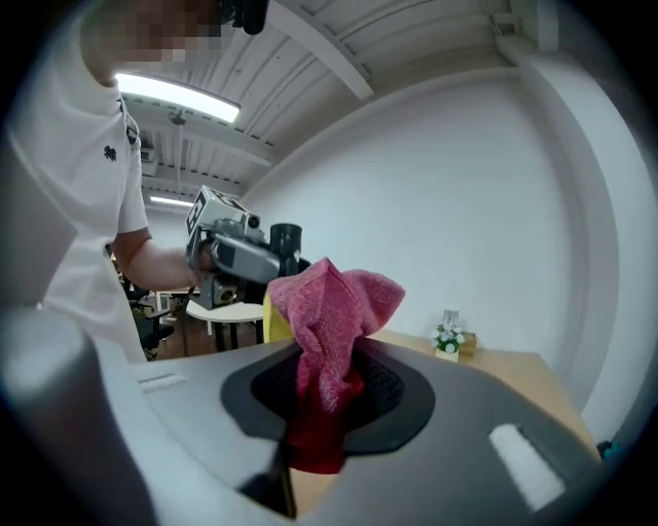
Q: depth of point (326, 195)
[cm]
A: Roughly 143.1 cm.
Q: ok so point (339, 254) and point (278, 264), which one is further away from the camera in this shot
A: Point (339, 254).
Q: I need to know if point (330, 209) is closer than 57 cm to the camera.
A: No.
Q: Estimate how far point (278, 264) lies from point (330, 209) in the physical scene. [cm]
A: Roughly 135.4 cm.
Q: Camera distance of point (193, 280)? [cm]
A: Roughly 18.8 cm.
